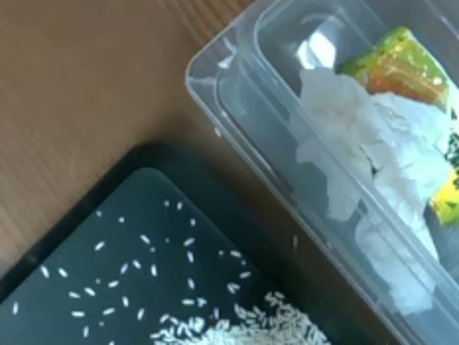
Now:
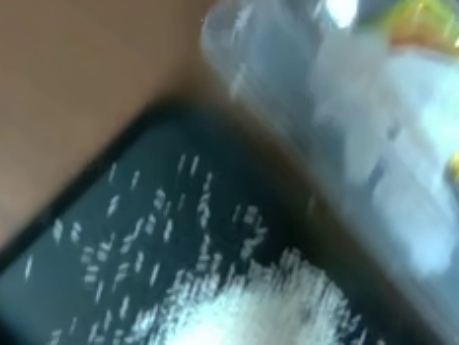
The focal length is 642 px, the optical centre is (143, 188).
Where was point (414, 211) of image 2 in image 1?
[395, 251]
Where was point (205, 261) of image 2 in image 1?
[189, 305]
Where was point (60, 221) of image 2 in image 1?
[46, 264]
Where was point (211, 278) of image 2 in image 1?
[195, 323]
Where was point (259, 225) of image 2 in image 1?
[242, 270]
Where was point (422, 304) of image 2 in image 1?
[404, 340]
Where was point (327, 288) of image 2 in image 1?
[310, 331]
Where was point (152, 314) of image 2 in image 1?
out of view
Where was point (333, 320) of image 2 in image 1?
out of view
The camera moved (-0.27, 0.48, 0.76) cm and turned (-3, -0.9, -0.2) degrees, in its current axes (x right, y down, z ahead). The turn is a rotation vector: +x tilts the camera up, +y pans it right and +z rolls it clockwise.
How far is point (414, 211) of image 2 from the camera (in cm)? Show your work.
Same point in image 1: (395, 251)
Lens distortion: small
Without the rotation = (395, 251) rotated by (3, 0.9, 0.2) degrees = (406, 218)
Disparity in x = 406 − 414 = -8 px, too small to triangulate
Depth ≈ 40.0 cm
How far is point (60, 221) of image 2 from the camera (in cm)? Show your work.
Same point in image 1: (46, 264)
Lens distortion: small
Without the rotation = (46, 264) rotated by (3, 0.9, 0.2) degrees = (57, 230)
Disparity in y = 230 − 221 = 9 px, too small to triangulate
Depth ≈ 39.3 cm
